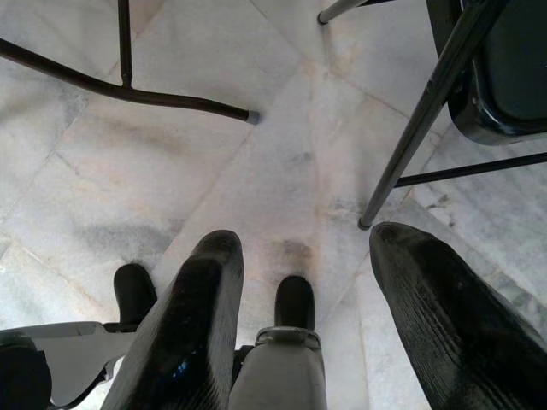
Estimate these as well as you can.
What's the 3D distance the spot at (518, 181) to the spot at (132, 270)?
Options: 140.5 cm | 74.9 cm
74.9 cm
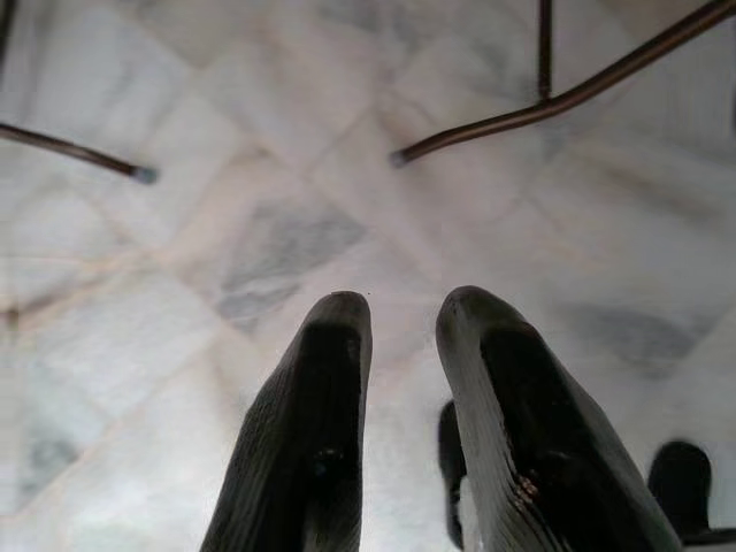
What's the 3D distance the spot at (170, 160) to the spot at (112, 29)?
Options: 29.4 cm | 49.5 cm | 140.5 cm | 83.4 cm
29.4 cm
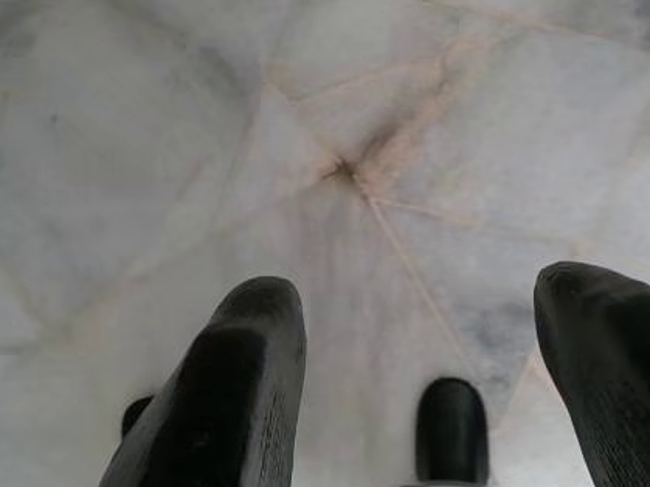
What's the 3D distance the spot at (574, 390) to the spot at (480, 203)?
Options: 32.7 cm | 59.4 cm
59.4 cm
